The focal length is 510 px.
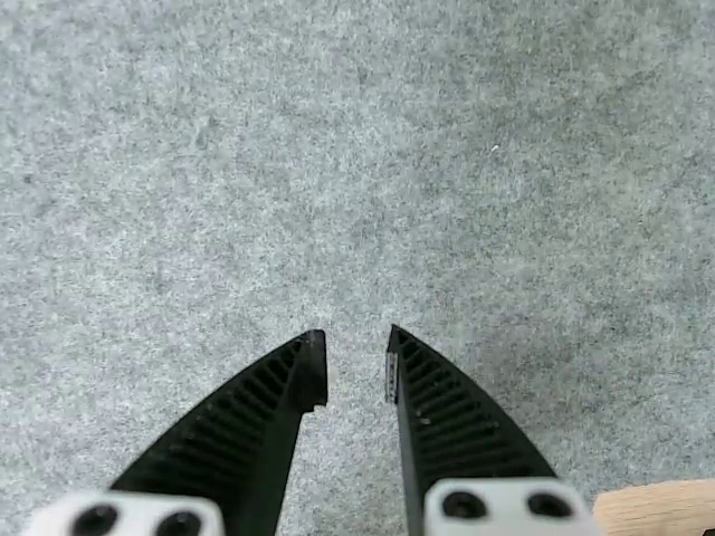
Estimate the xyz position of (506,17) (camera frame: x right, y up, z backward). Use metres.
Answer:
(0.069, 0.104, -0.216)

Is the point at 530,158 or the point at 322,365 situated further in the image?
the point at 530,158

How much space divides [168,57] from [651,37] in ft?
0.680

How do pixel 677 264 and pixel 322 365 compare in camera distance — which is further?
pixel 677 264

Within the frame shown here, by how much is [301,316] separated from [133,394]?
0.094 meters

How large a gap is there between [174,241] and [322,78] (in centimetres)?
10.0

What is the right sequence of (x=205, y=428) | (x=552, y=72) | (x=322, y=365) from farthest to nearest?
(x=552, y=72), (x=322, y=365), (x=205, y=428)

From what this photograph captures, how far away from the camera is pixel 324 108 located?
8.85 inches

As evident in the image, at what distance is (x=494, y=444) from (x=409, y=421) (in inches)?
0.63

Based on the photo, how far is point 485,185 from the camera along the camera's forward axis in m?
0.231

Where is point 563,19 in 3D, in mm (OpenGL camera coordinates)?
(93, 103, -215)

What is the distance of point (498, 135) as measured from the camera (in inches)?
8.90

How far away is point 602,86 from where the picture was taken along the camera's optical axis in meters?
0.221

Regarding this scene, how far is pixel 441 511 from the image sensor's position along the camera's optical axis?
0.072 m

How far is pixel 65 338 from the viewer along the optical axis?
250 millimetres

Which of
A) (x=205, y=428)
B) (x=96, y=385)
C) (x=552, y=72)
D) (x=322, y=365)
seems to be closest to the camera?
(x=205, y=428)

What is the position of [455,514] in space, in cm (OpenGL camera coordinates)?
(1.6, -3.6, -7.3)

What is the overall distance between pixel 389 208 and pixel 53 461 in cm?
21.9

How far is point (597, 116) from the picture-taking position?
22.4 cm

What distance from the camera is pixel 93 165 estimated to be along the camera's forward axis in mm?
231

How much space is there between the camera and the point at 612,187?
9.08 inches

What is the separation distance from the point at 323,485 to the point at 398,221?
0.144 m

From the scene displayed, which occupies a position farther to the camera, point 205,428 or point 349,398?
point 349,398
